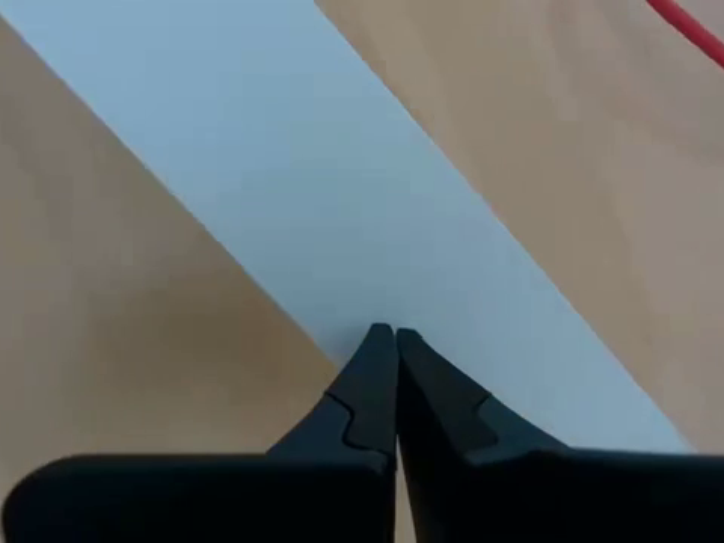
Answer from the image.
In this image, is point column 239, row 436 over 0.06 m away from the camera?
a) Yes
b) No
a
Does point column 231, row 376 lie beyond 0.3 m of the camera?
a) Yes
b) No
b
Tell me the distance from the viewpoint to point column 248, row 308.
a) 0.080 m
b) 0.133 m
b
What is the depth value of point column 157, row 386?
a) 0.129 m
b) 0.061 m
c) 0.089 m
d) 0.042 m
a
